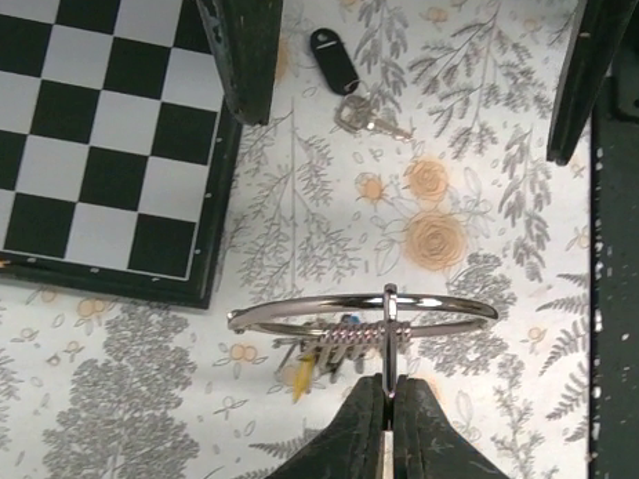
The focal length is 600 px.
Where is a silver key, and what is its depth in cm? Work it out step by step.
Location: (356, 118)
Edge pixels: (340, 106), (409, 140)
Size in the image = √((409 − 340)² + (140 − 106)²) = 77 px
Actual size ≈ 5.2 cm
Depth = focal length × actual size / size in the image = 600 × 5.2 / 77 = 40.5 cm
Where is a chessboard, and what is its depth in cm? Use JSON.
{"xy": [31, 130], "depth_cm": 35.1}
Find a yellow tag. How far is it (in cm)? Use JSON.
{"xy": [302, 378], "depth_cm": 37.6}
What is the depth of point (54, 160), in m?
0.351
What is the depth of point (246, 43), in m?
0.131
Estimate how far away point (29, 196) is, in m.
0.347
